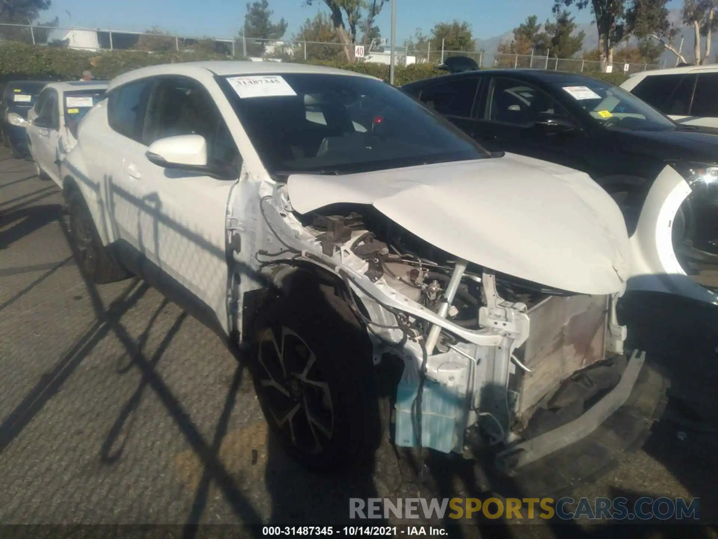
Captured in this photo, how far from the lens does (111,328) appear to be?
14.2 ft

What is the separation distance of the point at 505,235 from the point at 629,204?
2.99 meters

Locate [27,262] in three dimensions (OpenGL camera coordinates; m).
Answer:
(-3.32, 0.07, -5.79)

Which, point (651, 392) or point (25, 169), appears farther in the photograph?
point (25, 169)

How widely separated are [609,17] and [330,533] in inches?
1394

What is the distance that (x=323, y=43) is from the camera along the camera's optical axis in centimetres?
2444

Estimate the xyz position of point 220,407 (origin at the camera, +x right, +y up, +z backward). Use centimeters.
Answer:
(-81, -81, -339)

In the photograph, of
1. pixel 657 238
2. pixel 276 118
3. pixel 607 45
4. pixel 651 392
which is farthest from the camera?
pixel 607 45

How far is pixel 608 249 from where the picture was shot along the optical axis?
8.25ft

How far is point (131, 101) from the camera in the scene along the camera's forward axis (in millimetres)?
4336

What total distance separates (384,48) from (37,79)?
1913 cm

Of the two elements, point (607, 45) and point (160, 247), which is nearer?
point (160, 247)

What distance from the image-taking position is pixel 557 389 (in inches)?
105

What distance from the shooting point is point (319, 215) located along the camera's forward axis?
2.86 m

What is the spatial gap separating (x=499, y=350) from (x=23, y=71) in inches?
755

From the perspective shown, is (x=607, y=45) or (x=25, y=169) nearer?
(x=25, y=169)

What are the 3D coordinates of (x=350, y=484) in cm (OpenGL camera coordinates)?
(-4, -103, -277)

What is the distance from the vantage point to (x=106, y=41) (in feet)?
73.5

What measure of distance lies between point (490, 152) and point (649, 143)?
1979 mm

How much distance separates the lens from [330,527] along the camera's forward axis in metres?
2.54

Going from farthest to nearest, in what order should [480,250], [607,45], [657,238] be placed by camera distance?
[607,45] > [657,238] > [480,250]

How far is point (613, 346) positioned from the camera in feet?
9.70

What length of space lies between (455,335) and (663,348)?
8.67 feet
